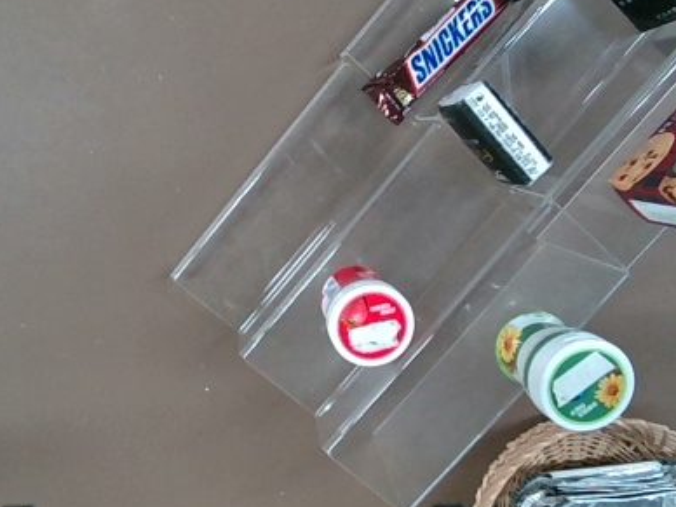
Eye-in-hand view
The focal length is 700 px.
the depth at pixel (598,6)?
(1) 0.580 meters
(2) 0.955 meters
1
distance from camera to pixel (415,344)?
(1) 0.557 meters
(2) 1.133 meters
1
Between pixel (520,168) and pixel (661,265), what's closest to the camera?
(1) pixel (520,168)
(2) pixel (661,265)
1
How far away from the viewer does pixel (479,281) sit?
(1) 0.294 meters
(2) 0.526 meters
2
Range to pixel (276,208)?
(1) 1.257 meters
(2) 0.586 meters
(3) 0.273 meters
2
Guess how far pixel (473,67) is from the lens.
(1) 0.387 meters
(2) 0.261 meters
(3) 0.574 meters
3
